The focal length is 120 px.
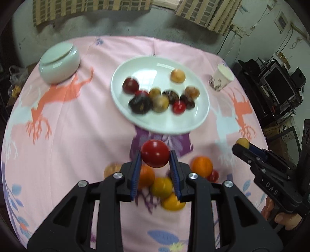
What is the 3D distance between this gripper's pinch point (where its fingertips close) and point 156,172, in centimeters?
10.2

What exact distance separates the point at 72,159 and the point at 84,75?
22.4 cm

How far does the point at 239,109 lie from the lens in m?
0.35

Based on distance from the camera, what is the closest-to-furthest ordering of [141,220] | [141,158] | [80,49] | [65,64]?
[141,158] → [141,220] → [65,64] → [80,49]

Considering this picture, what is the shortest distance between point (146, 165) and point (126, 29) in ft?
3.12

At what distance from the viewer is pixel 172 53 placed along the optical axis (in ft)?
1.32

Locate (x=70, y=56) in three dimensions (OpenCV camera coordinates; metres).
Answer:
(-0.225, -0.176, 0.219)

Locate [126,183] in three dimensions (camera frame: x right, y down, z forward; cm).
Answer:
(-1.9, 4.0, 7.1)

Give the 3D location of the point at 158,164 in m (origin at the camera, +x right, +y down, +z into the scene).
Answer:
(0.003, 0.040, 0.111)

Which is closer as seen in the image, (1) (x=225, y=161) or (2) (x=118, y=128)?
(2) (x=118, y=128)

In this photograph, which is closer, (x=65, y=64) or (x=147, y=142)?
(x=147, y=142)

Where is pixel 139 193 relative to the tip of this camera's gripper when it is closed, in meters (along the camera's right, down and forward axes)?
(-0.028, 0.092, 0.058)

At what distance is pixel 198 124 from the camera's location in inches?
9.64

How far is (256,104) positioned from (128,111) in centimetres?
121.9

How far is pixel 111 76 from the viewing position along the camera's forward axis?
28.6 centimetres

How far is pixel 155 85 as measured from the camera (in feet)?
1.01

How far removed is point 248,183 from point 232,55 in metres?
1.26

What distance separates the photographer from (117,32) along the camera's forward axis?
688 millimetres

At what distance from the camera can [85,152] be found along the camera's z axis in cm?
19.5

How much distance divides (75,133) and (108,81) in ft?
0.51

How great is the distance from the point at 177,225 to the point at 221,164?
0.585ft

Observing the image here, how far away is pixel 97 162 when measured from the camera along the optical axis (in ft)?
0.64

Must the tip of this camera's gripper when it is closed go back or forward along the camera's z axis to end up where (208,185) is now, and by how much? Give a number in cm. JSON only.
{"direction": "back", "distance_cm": 6.8}

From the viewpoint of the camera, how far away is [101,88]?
26.3 cm

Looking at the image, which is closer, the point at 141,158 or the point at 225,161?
the point at 141,158

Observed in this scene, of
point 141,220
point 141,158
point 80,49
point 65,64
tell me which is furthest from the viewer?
point 80,49

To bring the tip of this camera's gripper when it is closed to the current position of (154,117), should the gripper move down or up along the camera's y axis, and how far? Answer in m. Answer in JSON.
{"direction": "up", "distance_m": 0.049}
